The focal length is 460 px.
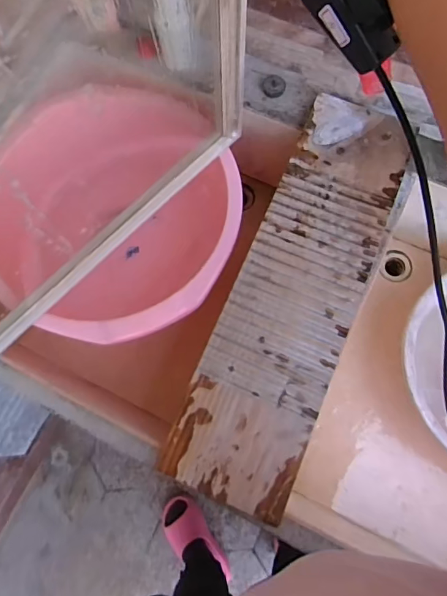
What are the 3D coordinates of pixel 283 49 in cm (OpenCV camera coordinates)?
(9.3, -38.5, 67.9)

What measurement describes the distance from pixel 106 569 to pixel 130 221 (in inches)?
42.05

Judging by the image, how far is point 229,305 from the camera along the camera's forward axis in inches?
24.32

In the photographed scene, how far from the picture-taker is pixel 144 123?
820 millimetres

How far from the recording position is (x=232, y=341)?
0.605m

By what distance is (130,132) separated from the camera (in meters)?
0.816

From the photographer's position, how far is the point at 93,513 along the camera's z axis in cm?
132.3

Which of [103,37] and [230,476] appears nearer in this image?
[230,476]

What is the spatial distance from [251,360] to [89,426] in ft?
0.726

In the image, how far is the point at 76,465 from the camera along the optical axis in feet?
4.424

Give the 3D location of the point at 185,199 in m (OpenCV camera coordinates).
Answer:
(-0.069, -0.179, 0.816)

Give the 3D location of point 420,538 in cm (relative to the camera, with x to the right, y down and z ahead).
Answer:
(29.9, 36.2, 71.9)

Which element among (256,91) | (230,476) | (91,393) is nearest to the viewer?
(230,476)

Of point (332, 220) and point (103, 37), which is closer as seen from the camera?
point (332, 220)

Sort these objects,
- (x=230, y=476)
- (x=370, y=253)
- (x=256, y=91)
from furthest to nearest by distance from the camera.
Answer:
1. (x=256, y=91)
2. (x=370, y=253)
3. (x=230, y=476)

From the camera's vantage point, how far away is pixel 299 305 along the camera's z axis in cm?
60.9

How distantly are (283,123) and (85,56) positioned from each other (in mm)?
370

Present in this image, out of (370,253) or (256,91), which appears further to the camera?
(256,91)

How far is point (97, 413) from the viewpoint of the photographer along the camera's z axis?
23.54 inches

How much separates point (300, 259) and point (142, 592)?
3.504 ft

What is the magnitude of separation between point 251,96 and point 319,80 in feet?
0.365

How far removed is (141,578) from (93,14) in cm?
132.4

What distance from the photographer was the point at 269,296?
61.2cm
